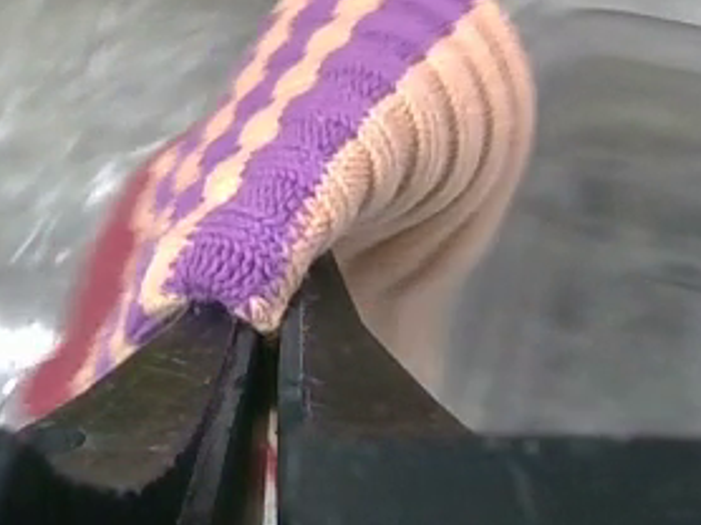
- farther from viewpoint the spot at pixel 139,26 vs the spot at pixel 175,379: the spot at pixel 139,26
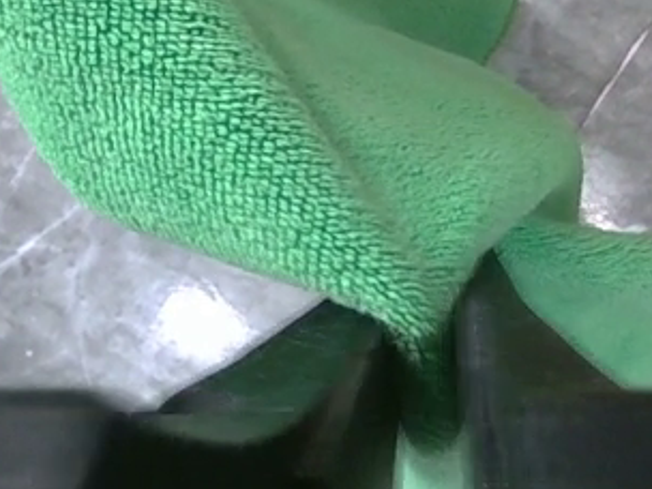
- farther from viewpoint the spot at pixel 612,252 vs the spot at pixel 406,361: the spot at pixel 612,252
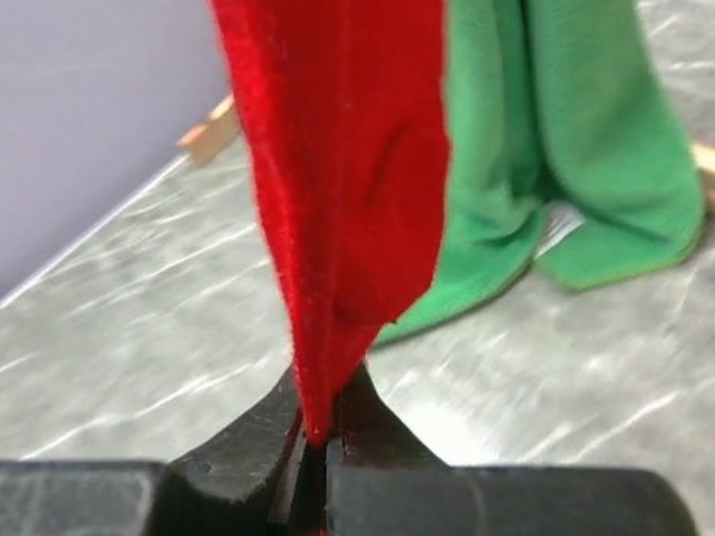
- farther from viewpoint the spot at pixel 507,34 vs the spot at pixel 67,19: the spot at pixel 67,19
